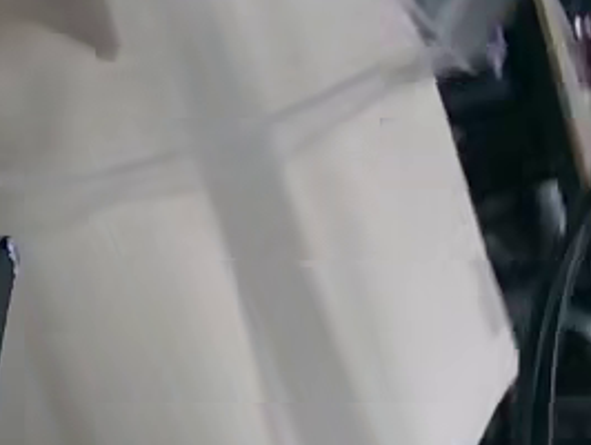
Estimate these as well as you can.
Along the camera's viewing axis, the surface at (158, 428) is 9.2 inches out.
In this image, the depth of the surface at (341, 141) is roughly 17.0 inches.
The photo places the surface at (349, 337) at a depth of 14.9 inches.
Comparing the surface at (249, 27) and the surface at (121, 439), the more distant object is the surface at (249, 27).
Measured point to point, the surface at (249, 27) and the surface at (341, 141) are 3.6 inches apart.
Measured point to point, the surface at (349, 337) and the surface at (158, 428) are 6.2 inches apart.
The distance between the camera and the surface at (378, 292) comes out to 16.9 inches.
